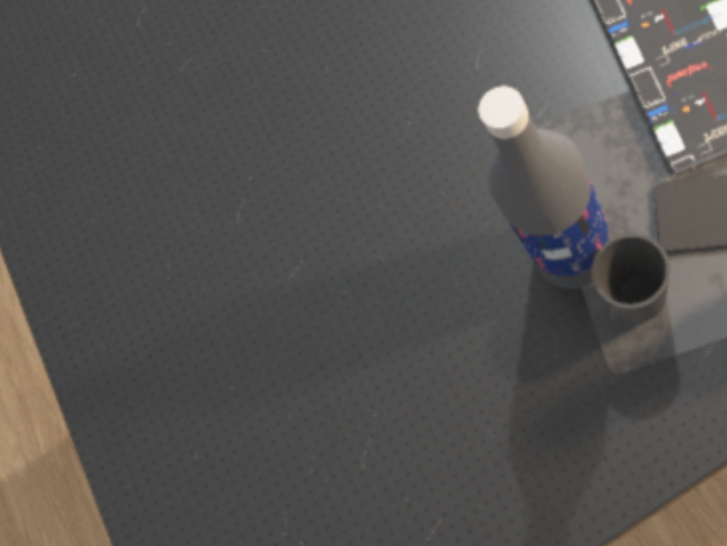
Along the camera's viewing axis, the book at pixel (708, 44) is 91.2 cm out.
Relative to the camera, the spot at (724, 104) sits at a depth of 88.8 cm.
The distance from the camera to the spot at (556, 252) is 81.1 cm.
Comparing the spot at (353, 198) and the spot at (592, 226), the more distant object is the spot at (353, 198).
